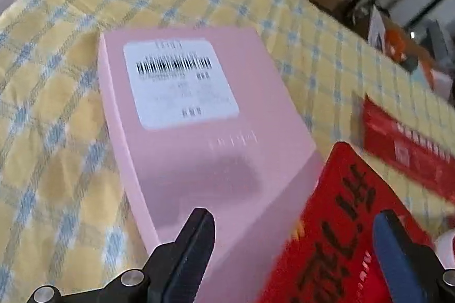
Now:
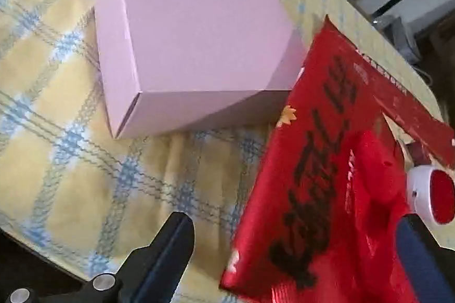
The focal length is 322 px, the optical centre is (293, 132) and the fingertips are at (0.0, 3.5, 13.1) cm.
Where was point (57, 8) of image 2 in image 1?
[90, 199]
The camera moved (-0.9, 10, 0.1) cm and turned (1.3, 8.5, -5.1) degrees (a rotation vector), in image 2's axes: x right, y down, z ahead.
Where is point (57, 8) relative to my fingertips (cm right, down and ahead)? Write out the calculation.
Match in image 1: (90, 199)
Lens distortion: too large to triangulate
Estimated depth ≈ 13.2 cm
Right of the camera ≈ -13.0 cm
Down from the camera ≈ -6.9 cm
From the fingertips = (right, down, depth) - fingertips = (-13.0, -6.9, 13.2) - (0.0, 3.5, 13.1) = (-13.0, -10.4, 0.1) cm
Is that point where the fingertips would close? no
